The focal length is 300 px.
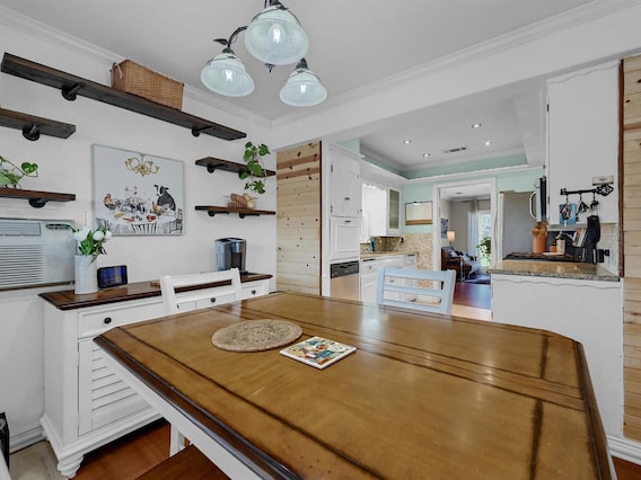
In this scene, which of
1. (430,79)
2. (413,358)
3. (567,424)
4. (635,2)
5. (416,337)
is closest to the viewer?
(567,424)

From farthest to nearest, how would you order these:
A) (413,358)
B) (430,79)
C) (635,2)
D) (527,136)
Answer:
1. (527,136)
2. (430,79)
3. (635,2)
4. (413,358)

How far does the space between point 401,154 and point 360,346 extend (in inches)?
183

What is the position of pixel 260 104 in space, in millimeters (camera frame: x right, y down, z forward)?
(-598, -1337, 2915)

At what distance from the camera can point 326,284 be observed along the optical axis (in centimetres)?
314

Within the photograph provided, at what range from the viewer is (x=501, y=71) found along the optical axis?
2027mm

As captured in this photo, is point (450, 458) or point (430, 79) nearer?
point (450, 458)

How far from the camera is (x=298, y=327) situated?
1.20 m

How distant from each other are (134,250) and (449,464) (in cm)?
242

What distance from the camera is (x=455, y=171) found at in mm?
5469

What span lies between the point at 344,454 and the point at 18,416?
2.28m

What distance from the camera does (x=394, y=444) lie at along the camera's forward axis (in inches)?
21.2

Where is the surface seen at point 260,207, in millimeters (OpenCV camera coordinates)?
(-681, -362, 3322)

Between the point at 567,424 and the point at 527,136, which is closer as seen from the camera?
the point at 567,424

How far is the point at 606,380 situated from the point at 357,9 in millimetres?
2591

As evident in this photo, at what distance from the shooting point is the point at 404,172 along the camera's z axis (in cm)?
607

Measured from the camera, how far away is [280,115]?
3194 millimetres

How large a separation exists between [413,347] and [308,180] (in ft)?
8.02

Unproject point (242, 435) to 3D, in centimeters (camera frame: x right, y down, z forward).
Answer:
(-15, 37, 57)

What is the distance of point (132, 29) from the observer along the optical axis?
6.13 ft

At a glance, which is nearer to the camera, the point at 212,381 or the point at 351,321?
the point at 212,381

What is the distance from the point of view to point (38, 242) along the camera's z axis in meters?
1.77

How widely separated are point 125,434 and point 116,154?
1.86 metres
